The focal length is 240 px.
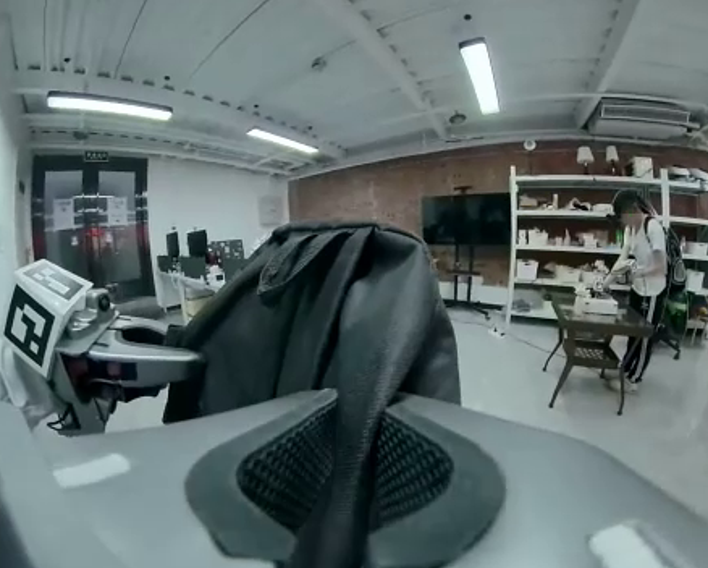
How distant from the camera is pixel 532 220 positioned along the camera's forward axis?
2889 millimetres

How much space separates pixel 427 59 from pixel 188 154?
3.815 meters

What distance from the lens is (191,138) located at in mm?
2825

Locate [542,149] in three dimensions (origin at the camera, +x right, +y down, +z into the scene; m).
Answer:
(2.739, -1.910, 2.729)

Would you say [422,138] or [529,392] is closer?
[529,392]

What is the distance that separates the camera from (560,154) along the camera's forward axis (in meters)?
2.614

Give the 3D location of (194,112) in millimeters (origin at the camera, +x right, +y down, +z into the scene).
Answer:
(-1857, -1982, 2153)

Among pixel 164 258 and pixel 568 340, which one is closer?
pixel 568 340

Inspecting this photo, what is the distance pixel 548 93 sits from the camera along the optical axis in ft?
6.384

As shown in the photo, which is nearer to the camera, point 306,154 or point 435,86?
point 435,86

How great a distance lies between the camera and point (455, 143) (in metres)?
3.326

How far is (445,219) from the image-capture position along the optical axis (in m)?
3.307

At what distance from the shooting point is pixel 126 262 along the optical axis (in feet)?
10.159

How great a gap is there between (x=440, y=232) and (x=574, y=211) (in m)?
1.784

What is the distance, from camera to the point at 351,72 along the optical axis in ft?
6.621

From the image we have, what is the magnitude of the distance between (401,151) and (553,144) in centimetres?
236.8

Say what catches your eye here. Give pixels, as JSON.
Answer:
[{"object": "bag", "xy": [319, 316]}]

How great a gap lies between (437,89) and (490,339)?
2.961m
